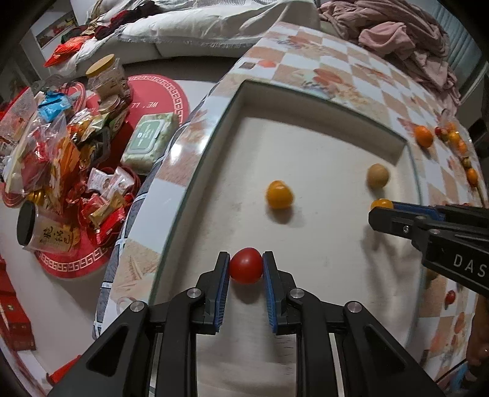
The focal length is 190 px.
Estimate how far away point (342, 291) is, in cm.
13.0
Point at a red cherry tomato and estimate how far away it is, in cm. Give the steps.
Position in the image: (247, 262)
Edge pixels: (246, 247), (246, 284)
Apparent size = 284 - 247 = 37 px
Real size: about 2.3 cm
Distance from the camera = focal length * real size / apparent size = 190 * 2.3 / 37 = 11.8 cm
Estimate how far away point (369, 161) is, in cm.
17.7
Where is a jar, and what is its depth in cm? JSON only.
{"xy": [111, 79], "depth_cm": 35.4}
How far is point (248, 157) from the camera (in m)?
0.170
